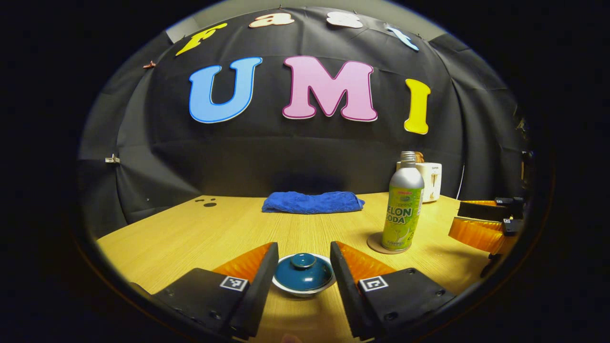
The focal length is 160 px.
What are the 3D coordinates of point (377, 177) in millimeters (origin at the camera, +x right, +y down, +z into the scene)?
(300, 2, 581)

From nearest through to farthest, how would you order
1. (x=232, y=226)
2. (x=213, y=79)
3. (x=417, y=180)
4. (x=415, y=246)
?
(x=417, y=180) → (x=415, y=246) → (x=232, y=226) → (x=213, y=79)

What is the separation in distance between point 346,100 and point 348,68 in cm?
16.9

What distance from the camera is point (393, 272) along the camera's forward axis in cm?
6.3

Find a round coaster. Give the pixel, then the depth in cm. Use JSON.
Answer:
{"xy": [373, 244], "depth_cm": 23.6}

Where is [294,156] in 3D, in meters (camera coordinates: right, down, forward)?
(-0.037, -0.086, 0.540)

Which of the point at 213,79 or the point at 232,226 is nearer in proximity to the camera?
the point at 232,226

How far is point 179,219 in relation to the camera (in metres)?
0.331

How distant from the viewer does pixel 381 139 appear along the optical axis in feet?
1.706

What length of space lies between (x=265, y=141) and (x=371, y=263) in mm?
522

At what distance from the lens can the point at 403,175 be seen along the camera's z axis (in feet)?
0.628

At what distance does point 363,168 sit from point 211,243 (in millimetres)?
564

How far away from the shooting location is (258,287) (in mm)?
62

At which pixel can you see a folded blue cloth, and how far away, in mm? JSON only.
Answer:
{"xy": [311, 203], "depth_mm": 479}

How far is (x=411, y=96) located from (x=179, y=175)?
1111 millimetres

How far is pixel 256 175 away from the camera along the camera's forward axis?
1.849 feet

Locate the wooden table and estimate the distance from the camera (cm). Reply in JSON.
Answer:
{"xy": [191, 237], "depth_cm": 24.5}

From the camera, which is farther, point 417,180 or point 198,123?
point 198,123

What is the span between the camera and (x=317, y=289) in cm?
9.7

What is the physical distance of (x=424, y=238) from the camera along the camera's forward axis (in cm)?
21.3
